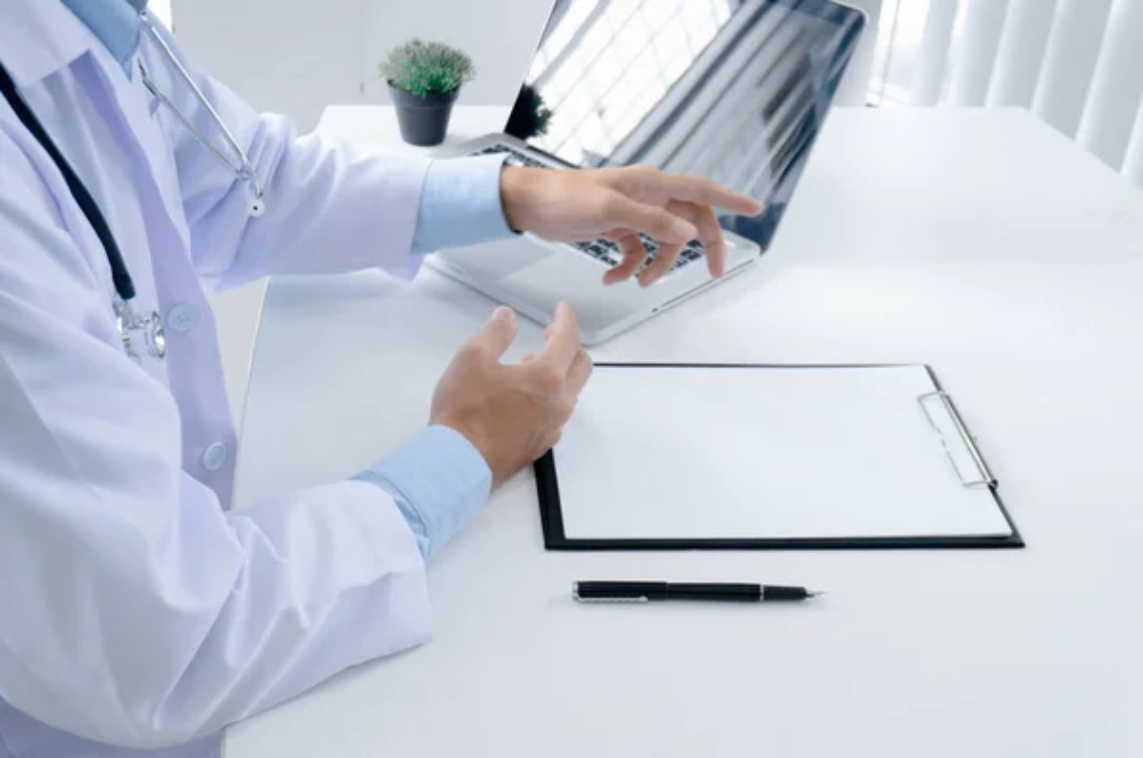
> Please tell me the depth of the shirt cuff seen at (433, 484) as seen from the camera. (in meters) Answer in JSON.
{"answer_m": 1.20}
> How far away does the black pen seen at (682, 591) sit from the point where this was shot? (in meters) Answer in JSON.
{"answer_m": 1.17}
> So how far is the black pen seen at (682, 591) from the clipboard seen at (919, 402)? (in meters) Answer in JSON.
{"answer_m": 0.29}
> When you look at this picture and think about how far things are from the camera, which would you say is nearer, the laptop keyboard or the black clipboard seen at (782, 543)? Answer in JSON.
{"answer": "black clipboard"}
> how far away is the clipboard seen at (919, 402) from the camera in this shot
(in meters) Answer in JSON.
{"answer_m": 1.37}
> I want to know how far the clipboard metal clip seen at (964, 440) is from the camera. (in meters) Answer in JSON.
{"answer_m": 1.32}
